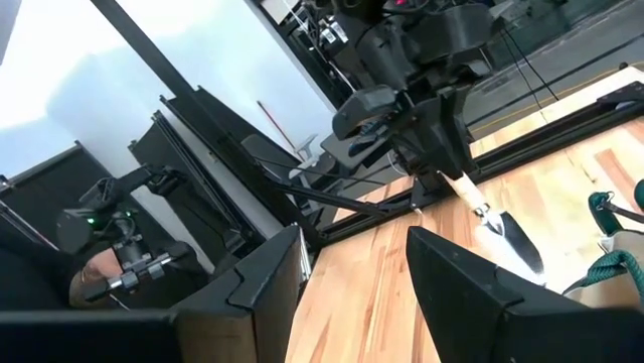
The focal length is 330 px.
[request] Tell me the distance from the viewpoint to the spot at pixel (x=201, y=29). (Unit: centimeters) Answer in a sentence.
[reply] The z-distance from the camera to the spot at pixel (x=201, y=29) is 332.7 cm.
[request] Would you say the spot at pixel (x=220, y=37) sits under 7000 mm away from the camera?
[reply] Yes
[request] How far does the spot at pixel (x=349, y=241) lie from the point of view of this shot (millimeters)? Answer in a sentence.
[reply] Looking through the camera, the spot at pixel (x=349, y=241) is about 843 mm away.
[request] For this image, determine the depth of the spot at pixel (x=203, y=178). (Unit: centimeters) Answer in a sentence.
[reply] The distance between the lens and the spot at pixel (x=203, y=178) is 303.7 cm.
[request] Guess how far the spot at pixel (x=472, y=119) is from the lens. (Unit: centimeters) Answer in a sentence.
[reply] The z-distance from the camera to the spot at pixel (x=472, y=119) is 302.9 cm.
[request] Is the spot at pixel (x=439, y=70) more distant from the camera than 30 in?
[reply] No
